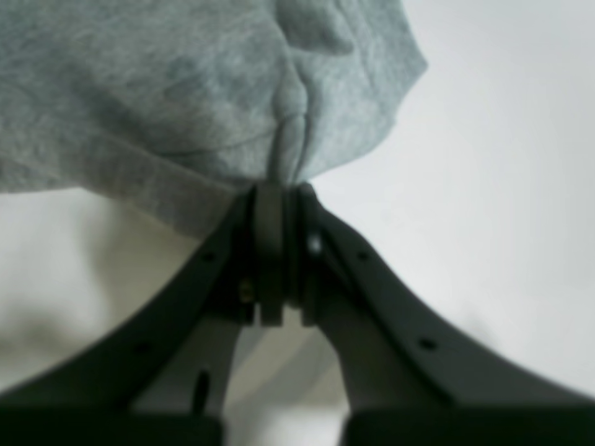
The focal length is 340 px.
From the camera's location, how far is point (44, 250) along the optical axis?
0.368 ft

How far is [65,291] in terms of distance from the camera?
11.2cm

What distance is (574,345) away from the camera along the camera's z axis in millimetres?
125

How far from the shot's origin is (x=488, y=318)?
125 millimetres

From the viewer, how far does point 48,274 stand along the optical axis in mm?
112

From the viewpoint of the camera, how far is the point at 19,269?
11.1 cm

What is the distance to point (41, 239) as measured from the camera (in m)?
0.112
